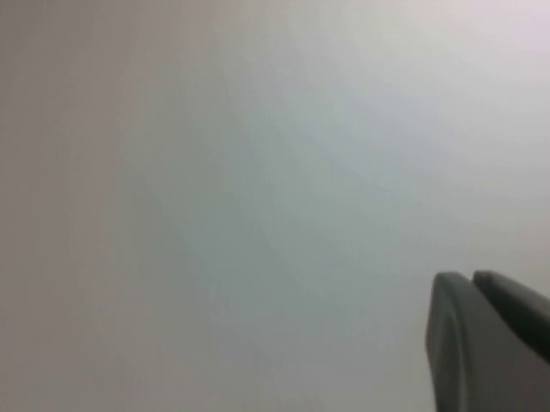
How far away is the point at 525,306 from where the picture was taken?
8.9 centimetres

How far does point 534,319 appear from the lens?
0.272ft

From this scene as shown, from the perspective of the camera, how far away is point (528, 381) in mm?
47

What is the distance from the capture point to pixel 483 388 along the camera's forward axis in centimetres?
4.7

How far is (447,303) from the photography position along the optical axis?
9.6 cm

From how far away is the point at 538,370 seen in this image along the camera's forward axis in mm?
51
